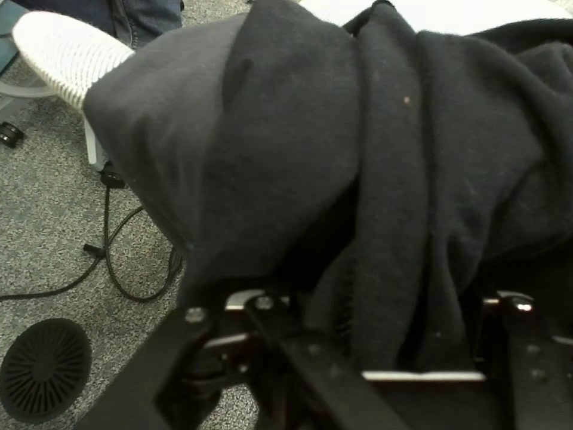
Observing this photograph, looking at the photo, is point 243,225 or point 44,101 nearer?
point 243,225

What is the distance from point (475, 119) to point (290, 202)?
5.3 centimetres

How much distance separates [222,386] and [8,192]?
4.312ft

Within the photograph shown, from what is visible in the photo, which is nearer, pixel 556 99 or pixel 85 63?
pixel 556 99

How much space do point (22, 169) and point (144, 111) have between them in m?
1.276

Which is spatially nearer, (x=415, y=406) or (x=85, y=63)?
(x=415, y=406)

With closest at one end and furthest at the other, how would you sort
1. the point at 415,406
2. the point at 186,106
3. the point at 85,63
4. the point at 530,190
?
the point at 415,406, the point at 530,190, the point at 186,106, the point at 85,63

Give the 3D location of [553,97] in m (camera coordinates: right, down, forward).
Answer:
(0.070, -0.031, 0.116)

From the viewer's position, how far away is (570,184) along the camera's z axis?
0.108 meters

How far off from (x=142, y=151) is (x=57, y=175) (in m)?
1.193

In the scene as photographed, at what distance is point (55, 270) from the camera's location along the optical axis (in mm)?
1081

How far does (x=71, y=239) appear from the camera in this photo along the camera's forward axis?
1.109 m

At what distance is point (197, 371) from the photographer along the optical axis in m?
0.107

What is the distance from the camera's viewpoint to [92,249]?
1081 millimetres

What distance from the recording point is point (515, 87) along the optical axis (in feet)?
0.393

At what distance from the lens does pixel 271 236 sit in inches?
4.51

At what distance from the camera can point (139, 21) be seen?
38.69 inches

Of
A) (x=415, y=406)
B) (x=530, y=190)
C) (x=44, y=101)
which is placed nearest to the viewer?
(x=415, y=406)

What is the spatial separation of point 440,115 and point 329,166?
3.2 centimetres

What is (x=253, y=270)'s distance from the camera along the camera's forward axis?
12.2cm

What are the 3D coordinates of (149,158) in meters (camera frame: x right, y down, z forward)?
(-0.049, -0.020, 0.155)

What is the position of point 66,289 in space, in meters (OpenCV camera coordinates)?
(-0.532, 0.181, 1.055)

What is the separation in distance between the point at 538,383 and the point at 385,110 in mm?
69
